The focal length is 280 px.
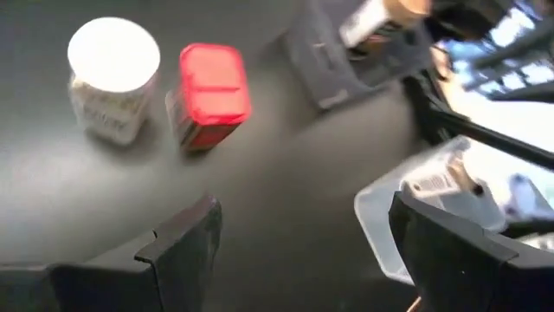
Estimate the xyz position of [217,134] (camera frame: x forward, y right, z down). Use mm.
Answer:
(243, -53, -20)

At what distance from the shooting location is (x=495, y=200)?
0.403 m

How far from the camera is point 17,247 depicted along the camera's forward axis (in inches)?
7.91

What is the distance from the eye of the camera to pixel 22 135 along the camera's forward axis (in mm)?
216

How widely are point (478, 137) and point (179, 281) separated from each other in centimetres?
50.0

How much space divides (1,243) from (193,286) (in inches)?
8.38

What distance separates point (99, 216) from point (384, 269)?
328 millimetres

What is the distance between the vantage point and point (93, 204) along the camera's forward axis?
0.750ft

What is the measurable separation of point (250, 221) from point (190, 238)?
0.223 meters

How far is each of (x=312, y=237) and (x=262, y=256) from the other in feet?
0.220

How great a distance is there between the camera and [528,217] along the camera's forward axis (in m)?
0.437

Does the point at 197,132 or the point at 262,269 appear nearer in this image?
the point at 197,132

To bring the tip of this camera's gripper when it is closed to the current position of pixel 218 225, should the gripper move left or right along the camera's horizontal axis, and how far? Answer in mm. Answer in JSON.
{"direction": "left", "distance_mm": 31}

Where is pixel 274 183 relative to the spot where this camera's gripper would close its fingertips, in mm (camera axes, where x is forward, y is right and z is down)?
(207, -15, 9)

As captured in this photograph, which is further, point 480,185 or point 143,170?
point 480,185

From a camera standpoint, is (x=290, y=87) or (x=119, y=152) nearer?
(x=119, y=152)

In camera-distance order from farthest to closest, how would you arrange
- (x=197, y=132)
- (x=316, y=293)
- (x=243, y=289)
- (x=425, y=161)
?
(x=425, y=161)
(x=316, y=293)
(x=243, y=289)
(x=197, y=132)

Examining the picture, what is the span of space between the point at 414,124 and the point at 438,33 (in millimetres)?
146

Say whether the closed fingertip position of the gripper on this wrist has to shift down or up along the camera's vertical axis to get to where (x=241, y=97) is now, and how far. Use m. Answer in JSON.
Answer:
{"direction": "up", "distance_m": 0.068}

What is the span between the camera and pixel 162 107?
0.901ft

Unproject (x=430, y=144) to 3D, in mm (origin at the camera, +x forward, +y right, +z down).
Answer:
(484, 262, -25)

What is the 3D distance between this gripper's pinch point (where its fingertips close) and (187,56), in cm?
15.4

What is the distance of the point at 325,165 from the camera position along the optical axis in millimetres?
358

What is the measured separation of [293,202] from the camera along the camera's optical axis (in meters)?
0.323

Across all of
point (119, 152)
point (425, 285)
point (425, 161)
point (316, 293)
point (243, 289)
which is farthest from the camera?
point (425, 161)

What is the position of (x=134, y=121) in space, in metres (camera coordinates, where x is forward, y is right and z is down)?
(0.209, -0.109, -0.027)

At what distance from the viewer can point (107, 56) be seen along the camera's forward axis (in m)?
0.159
